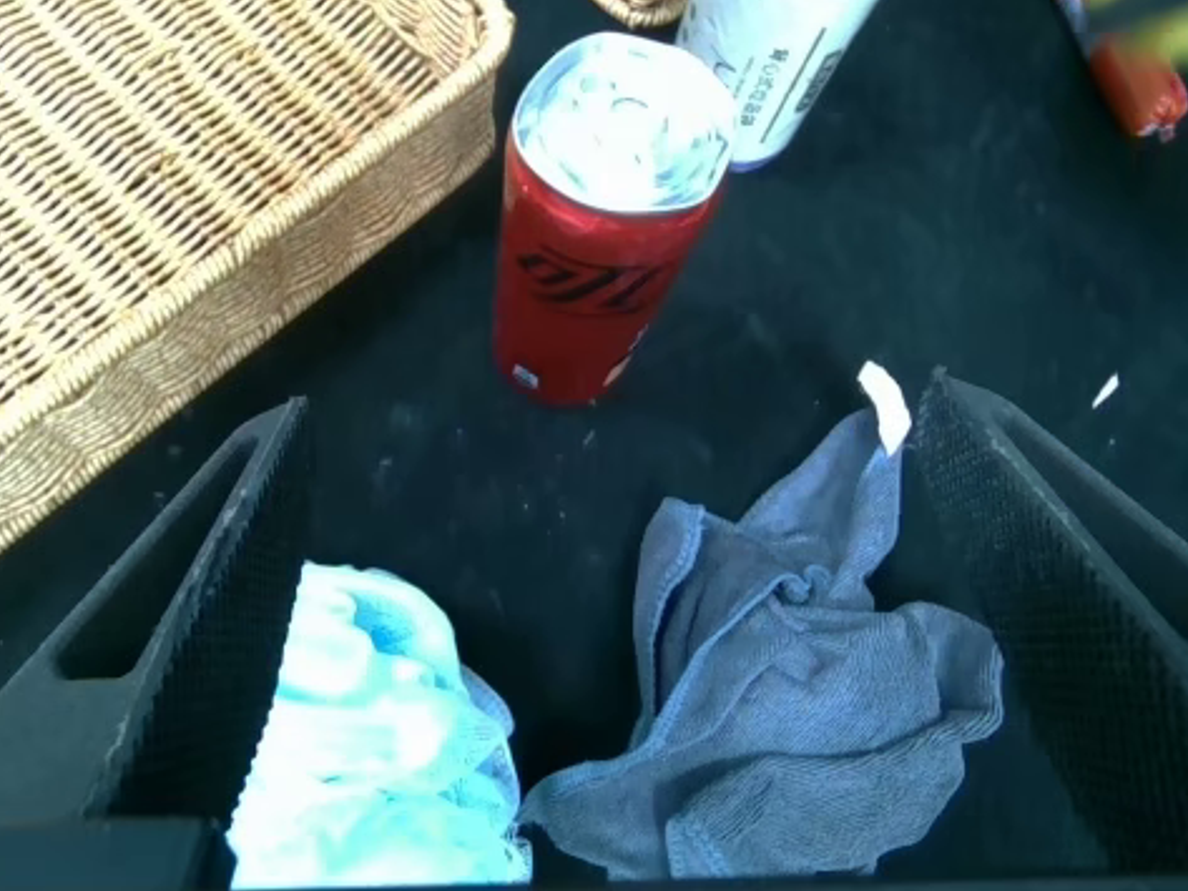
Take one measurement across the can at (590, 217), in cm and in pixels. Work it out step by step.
True size ≈ 5.0 cm
Edge pixels: (503, 192), (691, 247)
Size in pixels = √((691 − 503)² + (247 − 192)²) = 196 px
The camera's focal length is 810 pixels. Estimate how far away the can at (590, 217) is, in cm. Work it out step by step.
Depth = focal length × true size / size in pixels = 810 × 5.0 / 196 = 20.7 cm
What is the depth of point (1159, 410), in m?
0.36
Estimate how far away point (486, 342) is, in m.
0.33
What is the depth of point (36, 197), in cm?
31.5
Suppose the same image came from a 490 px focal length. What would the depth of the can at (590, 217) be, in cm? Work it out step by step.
Depth = focal length × true size / size in pixels = 490 × 5.0 / 196 = 12.5 cm
